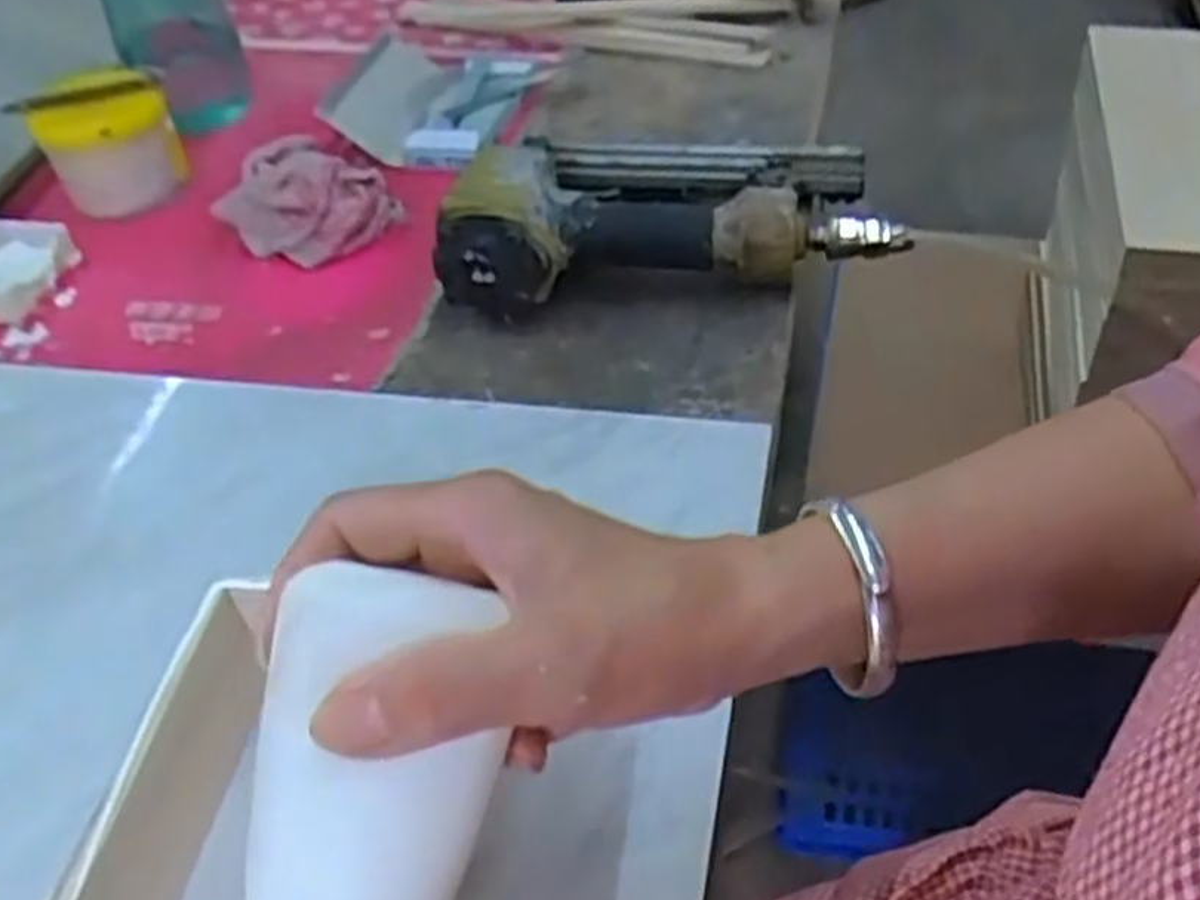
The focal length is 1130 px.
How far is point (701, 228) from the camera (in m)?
0.63
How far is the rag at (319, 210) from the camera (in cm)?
69.4
